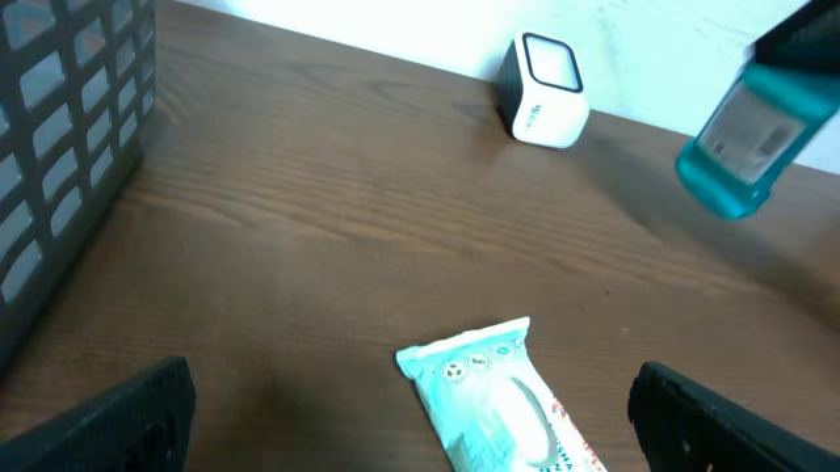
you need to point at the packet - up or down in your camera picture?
down

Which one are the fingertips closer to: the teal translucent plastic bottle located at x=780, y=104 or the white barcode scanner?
teal translucent plastic bottle

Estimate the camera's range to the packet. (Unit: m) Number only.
0.205

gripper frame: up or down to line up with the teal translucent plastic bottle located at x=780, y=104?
up

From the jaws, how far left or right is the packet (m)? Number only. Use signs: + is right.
0.041

